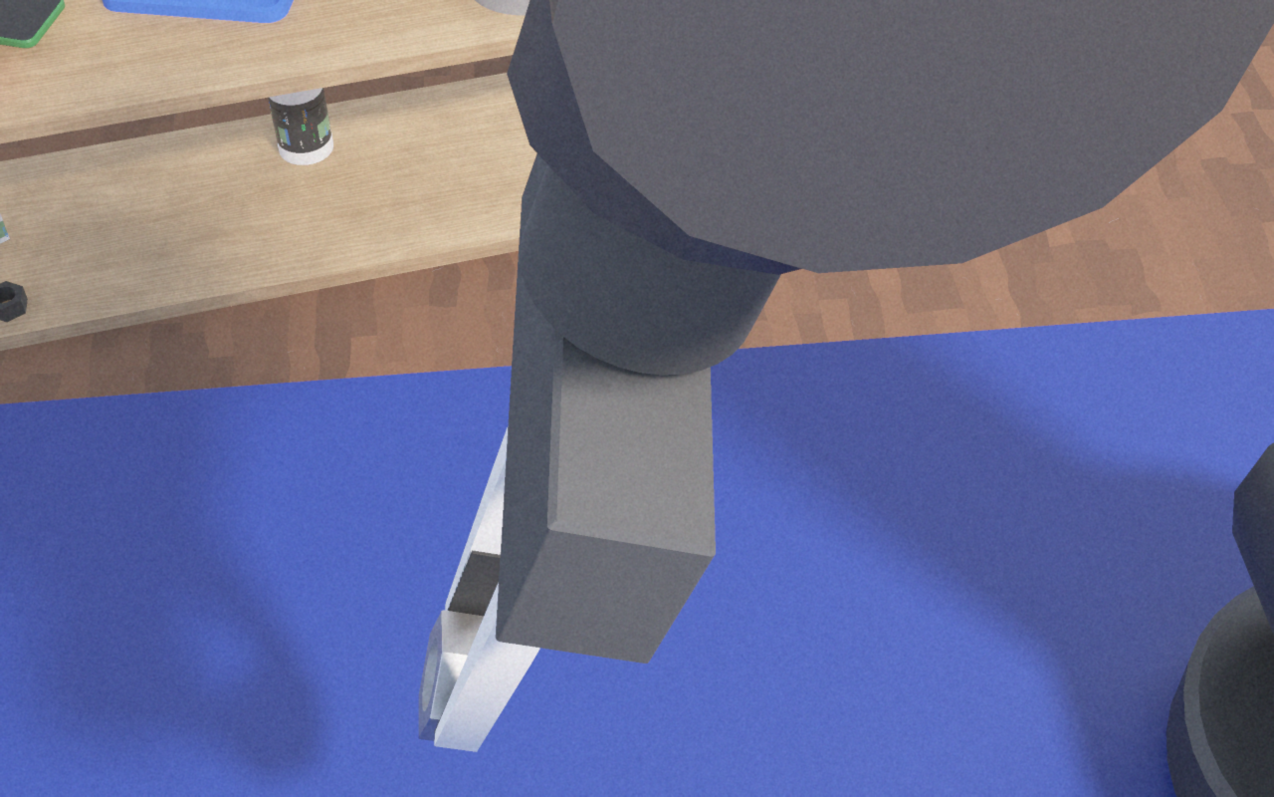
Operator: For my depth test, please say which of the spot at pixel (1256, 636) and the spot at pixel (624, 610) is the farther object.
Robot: the spot at pixel (1256, 636)
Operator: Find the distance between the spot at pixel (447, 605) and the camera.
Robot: 50.4 cm
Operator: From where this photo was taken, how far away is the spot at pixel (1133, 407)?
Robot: 71.2 cm
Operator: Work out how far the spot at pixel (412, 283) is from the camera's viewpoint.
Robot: 164.0 cm
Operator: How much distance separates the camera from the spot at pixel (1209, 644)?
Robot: 59.5 cm
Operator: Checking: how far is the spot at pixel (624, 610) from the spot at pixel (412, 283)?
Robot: 132.0 cm
